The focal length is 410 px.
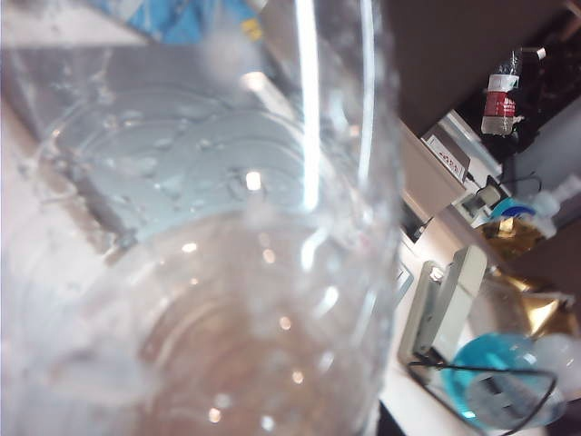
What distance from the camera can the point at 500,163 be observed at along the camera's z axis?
56.16 inches

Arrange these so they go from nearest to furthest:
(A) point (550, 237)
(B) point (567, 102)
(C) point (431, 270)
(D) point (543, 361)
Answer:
(D) point (543, 361) < (C) point (431, 270) < (A) point (550, 237) < (B) point (567, 102)

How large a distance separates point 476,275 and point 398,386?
14.6cm

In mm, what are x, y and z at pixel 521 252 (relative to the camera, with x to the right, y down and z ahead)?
(315, 49, 579)

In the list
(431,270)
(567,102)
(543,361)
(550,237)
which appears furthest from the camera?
(567,102)

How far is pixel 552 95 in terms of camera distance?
1247 mm

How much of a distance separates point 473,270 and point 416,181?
0.545 feet

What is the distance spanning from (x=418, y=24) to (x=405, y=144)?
149 mm

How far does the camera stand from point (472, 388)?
36.0cm

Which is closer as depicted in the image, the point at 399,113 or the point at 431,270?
the point at 431,270

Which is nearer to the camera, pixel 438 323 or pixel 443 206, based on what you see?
pixel 438 323

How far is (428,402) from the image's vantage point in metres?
0.356

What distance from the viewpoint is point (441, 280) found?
459 mm

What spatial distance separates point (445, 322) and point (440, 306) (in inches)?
0.97

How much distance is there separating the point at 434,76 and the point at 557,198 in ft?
1.074

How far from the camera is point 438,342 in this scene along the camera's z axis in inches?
13.91

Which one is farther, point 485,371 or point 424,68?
point 424,68

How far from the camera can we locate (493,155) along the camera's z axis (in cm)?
141.7

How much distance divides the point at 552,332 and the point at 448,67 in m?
0.331

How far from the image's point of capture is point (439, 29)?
0.512 m

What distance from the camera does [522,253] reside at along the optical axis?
0.539 meters

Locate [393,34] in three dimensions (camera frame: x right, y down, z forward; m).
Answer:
(0.128, -0.237, 0.541)

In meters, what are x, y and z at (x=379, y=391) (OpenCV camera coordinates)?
(0.066, 0.138, 0.328)
